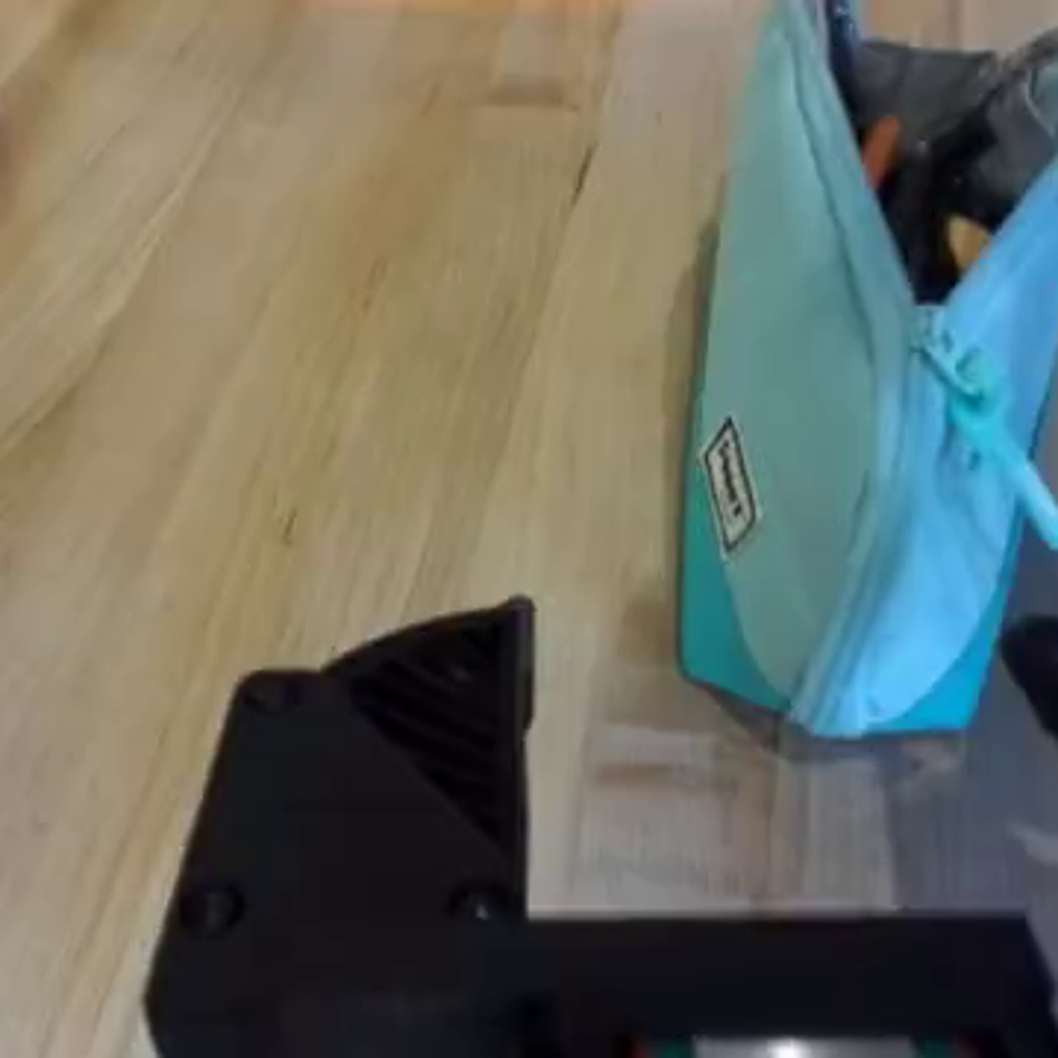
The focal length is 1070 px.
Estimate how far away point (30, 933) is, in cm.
25.3
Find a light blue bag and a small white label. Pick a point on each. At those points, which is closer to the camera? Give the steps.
Light blue bag: at (865, 483), depth ≈ 22.4 cm
Small white label: at (727, 474), depth ≈ 27.5 cm
Depths: 22.4 < 27.5
Closer to the camera: light blue bag
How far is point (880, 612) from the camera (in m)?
0.24
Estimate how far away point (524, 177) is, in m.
0.39
